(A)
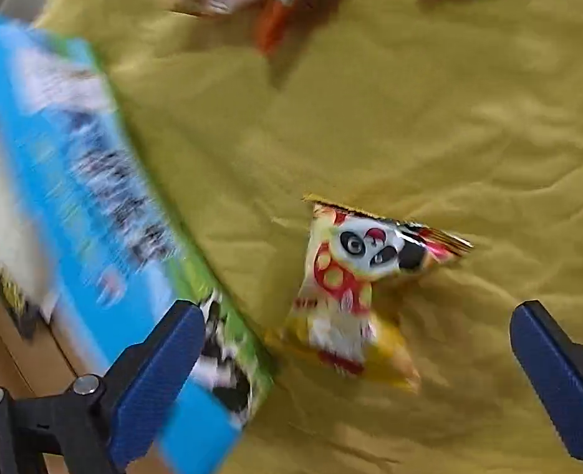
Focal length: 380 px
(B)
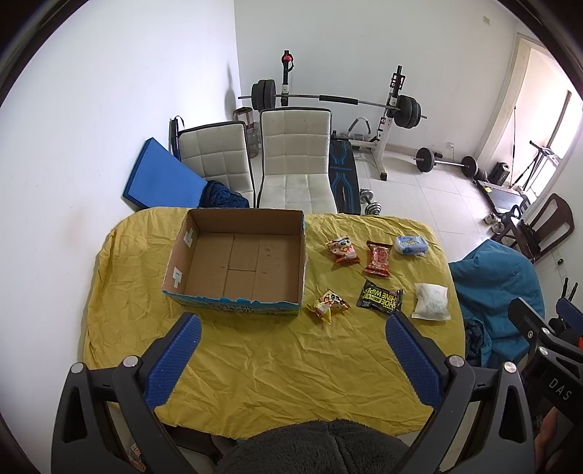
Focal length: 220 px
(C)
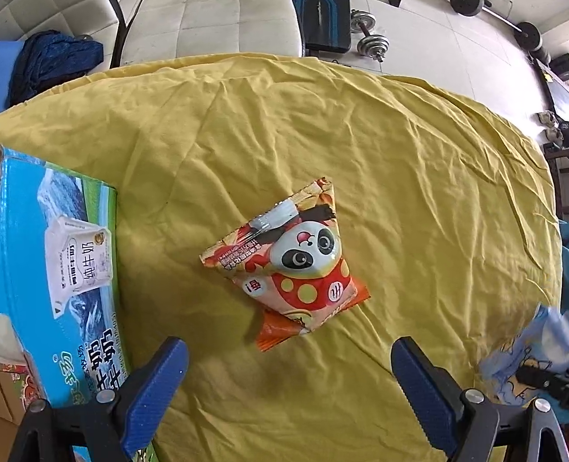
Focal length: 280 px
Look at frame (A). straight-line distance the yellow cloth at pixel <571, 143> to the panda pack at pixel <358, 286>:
120 millimetres
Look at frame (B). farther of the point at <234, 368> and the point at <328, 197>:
The point at <328, 197>
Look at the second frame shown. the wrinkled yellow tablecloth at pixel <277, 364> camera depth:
464 millimetres
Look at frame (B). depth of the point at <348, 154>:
1848 millimetres
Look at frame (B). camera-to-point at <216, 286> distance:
566 millimetres
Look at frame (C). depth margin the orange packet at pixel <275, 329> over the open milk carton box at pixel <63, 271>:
55 millimetres
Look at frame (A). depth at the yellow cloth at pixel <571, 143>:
138 millimetres
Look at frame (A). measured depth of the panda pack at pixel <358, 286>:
157 millimetres
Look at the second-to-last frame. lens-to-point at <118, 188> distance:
622 millimetres
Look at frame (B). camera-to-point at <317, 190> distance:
1228 millimetres
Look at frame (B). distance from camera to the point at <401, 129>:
2025 millimetres
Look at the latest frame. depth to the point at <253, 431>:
169 millimetres
